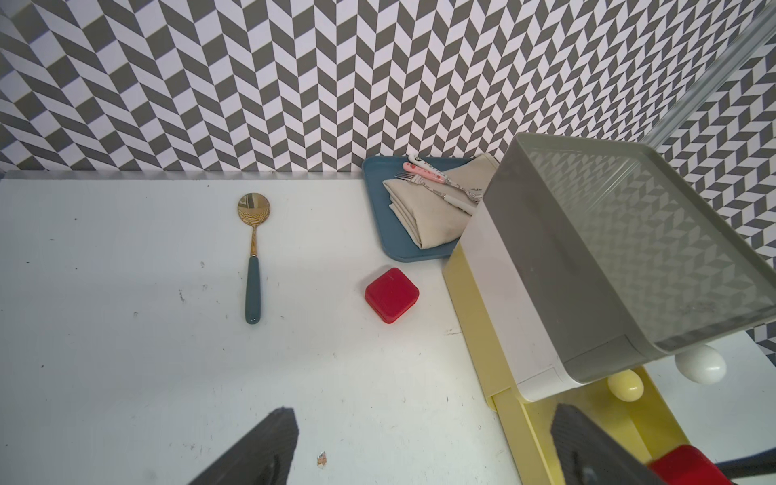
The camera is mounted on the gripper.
How far apart sideways are the gripper tips and the flat blue tray seen at (378, 197), and in what direction in inches? Number only. Count left as positive.
=> 2.1
Tell me which way, left or right, the TCP should go for the teal handle seen at (253, 291).
=> left
From the fingertips, how far forward (along the gripper axis) is the flat blue tray seen at (378, 197) in inches? Number only.
=> 16.1
Advance the TCP 3.6 in along its approach direction: would it remain short of the teal handle seen at (253, 291)?
=> yes
